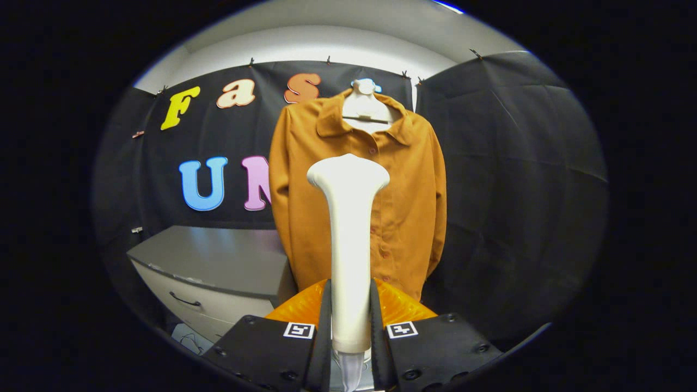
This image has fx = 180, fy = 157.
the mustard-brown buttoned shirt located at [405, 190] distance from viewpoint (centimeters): 43.0
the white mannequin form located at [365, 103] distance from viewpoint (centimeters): 39.5
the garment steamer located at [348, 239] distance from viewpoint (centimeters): 13.1
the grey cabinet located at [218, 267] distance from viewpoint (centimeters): 27.7
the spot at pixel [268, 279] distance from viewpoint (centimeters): 27.4
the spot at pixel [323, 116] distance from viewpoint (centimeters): 36.3
